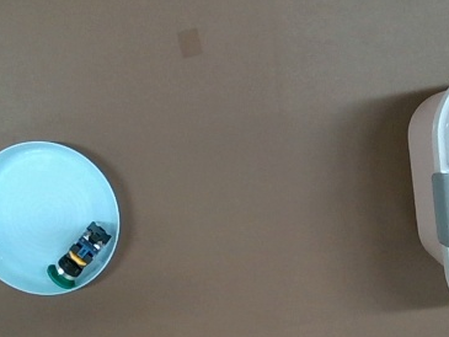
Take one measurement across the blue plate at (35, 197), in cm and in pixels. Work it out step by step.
Real span ~ 18.5 cm
Opposite edges: (42, 142), (42, 294)
Span in the image = 294 - 142 = 152 px
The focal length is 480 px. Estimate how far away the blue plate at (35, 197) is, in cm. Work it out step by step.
Depth = focal length * real span / span in the image = 480 * 18.5 / 152 = 58.4 cm
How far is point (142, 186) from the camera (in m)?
0.569
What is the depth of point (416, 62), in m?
0.529
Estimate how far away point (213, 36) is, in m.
0.538
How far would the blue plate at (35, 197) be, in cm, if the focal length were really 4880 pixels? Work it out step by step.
Depth = focal length * real span / span in the image = 4880 * 18.5 / 152 = 593.9 cm
